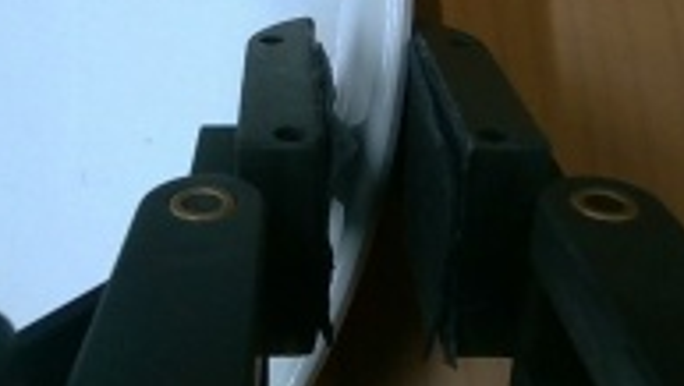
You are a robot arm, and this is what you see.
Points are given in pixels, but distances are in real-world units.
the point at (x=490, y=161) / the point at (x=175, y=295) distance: 33 mm
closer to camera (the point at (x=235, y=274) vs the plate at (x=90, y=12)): the point at (x=235, y=274)
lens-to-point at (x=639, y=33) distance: 99 mm
